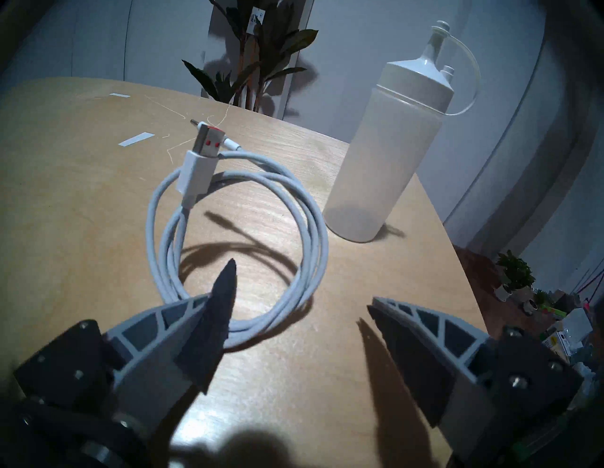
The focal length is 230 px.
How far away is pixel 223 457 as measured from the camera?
6.9 cm

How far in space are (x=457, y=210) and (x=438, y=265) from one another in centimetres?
186.1

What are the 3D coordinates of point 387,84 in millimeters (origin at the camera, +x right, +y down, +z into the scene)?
(53, -89, 126)

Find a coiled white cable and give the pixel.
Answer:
(239,229)

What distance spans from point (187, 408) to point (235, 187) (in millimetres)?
166

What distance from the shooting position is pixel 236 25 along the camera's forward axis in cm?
96.6

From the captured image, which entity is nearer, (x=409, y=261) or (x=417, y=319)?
(x=417, y=319)

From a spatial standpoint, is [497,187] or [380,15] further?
[497,187]

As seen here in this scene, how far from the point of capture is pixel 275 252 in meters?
0.156

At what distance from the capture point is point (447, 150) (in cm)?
126.8

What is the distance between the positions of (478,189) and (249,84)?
1.701 m

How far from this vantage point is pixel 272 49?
1.029m

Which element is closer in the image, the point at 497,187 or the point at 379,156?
the point at 379,156

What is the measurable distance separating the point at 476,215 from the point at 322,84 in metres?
1.518

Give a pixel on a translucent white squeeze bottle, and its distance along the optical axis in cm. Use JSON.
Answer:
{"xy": [391, 147], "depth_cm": 13.7}

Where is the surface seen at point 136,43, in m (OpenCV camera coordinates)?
(-1.157, -1.360, 1.270)

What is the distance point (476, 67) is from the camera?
0.118m

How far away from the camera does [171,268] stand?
4.44 inches

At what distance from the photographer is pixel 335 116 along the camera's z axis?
57.44 inches
